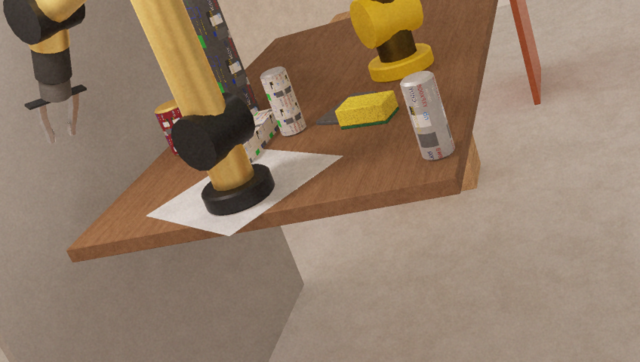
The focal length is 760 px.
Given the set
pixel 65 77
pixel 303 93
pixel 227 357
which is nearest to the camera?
pixel 65 77

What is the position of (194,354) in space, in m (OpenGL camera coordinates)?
(-0.353, -0.487, -2.141)

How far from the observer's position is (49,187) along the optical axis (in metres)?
1.727

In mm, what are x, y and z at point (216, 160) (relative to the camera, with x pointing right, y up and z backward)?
(-166, 34, -1230)

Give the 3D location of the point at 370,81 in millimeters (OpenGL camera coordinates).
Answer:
(113, 222, -1689)

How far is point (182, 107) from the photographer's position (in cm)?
123.0

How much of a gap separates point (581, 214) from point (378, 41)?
1428 millimetres

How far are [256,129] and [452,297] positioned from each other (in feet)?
4.096

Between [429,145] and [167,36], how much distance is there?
0.438 metres

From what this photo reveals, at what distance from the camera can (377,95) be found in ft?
4.749

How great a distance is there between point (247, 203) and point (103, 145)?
31.91 inches

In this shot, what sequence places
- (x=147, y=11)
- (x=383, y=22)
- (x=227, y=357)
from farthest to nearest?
(x=227, y=357) > (x=383, y=22) > (x=147, y=11)

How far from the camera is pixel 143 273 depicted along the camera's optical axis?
1.993 metres

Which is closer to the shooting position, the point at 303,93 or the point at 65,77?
the point at 65,77

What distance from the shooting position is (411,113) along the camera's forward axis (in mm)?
1168

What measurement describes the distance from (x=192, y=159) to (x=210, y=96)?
111 millimetres

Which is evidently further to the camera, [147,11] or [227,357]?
[227,357]

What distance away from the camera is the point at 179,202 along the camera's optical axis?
1405 mm

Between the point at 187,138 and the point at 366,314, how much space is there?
1499mm

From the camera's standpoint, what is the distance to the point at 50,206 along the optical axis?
5.643 feet

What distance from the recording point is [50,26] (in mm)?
1351

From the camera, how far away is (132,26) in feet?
7.074
